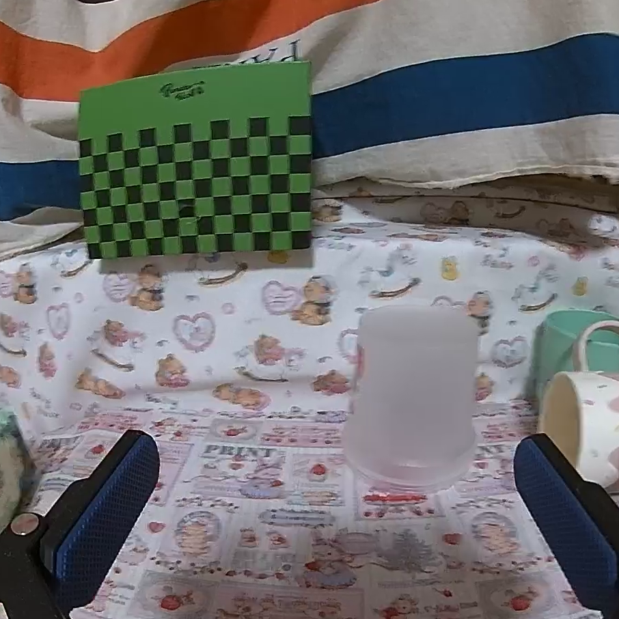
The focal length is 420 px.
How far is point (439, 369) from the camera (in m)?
0.237
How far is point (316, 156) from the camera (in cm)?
38.6
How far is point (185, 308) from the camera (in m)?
0.313
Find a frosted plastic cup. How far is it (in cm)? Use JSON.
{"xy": [409, 434], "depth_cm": 24.6}
